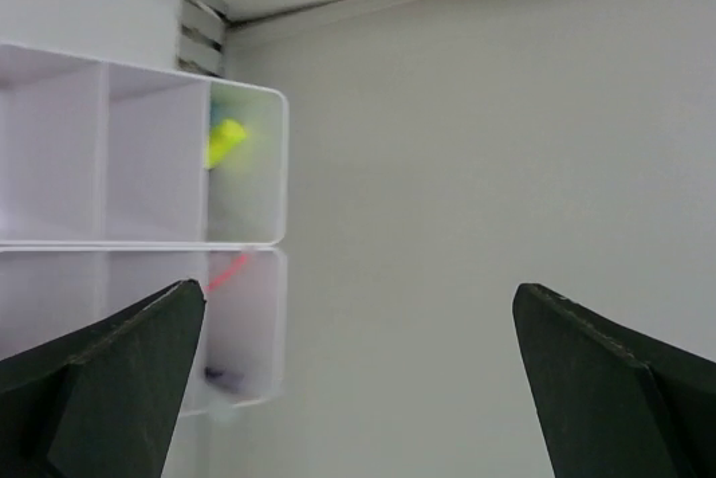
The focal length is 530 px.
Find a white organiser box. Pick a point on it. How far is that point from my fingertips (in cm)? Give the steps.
Where the fingertips would meet: at (354, 293), depth ≈ 14.9 cm
White organiser box: at (59, 148), depth ≈ 27.7 cm
Forward = object depth − fingertip depth = 27.7 − 14.9 = 12.8 cm
Right of the fingertips ≈ -15.6 cm
Down from the fingertips ≈ -5.8 cm
Straight-line distance = √(forward² + right² + down²) = √(12.8² + (-15.6)² + (-5.8)²) = 21.0 cm
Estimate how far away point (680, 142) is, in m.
0.361
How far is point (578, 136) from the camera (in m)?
0.391
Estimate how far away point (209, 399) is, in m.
0.315
